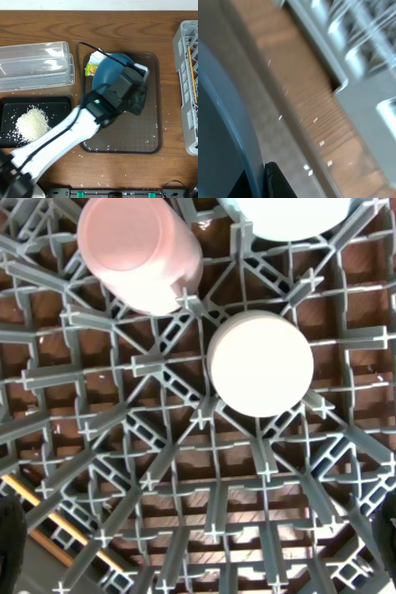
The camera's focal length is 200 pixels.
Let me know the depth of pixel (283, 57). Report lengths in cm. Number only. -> 29.3
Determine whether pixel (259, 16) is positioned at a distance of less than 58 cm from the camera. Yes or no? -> Yes.
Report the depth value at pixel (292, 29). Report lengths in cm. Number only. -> 30.8
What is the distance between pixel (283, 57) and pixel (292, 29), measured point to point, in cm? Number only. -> 4.8
